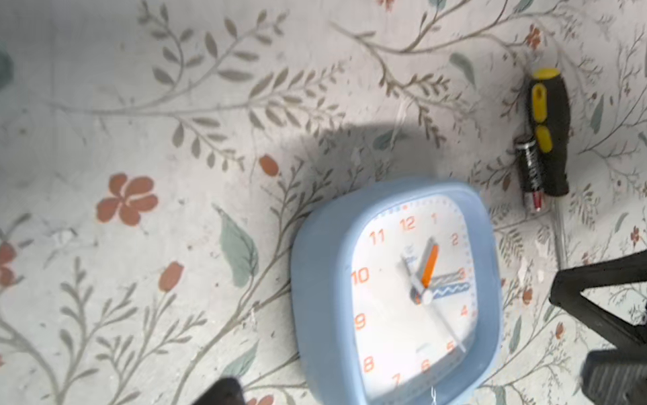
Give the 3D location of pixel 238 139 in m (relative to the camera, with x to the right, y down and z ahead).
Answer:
(-0.030, -0.023, 0.180)

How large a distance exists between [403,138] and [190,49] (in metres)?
0.10

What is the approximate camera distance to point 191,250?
7.03 inches

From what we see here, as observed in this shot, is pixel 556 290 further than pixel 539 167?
No

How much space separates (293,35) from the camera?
7.27 inches

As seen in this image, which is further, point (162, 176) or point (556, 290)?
point (556, 290)

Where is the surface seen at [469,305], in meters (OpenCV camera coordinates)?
(0.072, 0.047, 0.217)

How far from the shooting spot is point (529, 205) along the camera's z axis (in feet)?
0.92

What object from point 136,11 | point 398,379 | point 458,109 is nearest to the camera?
point 136,11

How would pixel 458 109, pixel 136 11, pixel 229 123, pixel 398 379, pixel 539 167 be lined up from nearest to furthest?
pixel 136 11, pixel 229 123, pixel 398 379, pixel 458 109, pixel 539 167

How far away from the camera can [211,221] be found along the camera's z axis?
18.0cm

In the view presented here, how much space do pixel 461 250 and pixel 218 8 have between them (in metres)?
0.14

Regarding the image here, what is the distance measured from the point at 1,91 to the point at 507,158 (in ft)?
0.76

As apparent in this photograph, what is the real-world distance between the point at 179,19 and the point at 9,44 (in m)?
0.04

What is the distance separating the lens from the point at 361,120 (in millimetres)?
207

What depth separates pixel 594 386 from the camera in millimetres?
151

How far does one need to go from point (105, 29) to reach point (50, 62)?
0.02 metres

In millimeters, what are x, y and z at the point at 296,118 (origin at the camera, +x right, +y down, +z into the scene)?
(-10, -33, 191)

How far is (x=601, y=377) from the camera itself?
0.15m

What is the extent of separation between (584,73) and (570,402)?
0.791ft

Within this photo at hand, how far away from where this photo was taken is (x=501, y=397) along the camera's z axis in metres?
0.29

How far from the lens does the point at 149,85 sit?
164 millimetres

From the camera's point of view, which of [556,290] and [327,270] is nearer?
[327,270]
